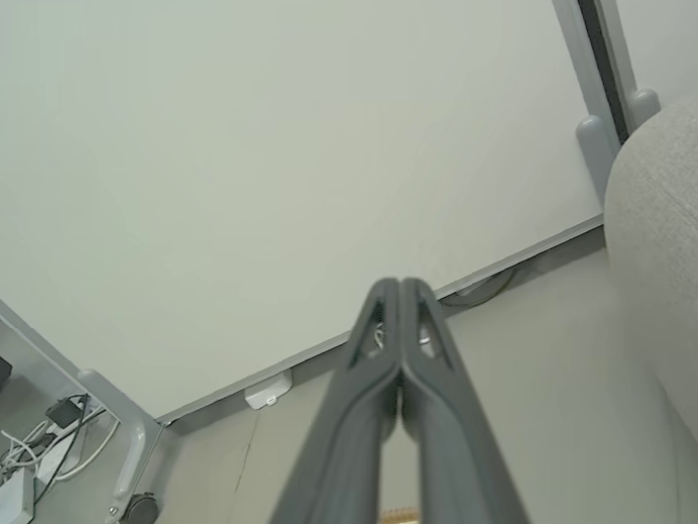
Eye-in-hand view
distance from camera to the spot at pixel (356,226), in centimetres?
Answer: 78.8 centimetres
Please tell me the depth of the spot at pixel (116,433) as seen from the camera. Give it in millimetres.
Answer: 1254 millimetres
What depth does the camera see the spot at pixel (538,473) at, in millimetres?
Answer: 582 millimetres
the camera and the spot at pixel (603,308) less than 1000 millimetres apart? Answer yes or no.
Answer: yes
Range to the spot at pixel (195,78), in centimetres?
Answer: 68.3 centimetres
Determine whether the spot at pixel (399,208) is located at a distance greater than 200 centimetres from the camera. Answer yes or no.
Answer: no
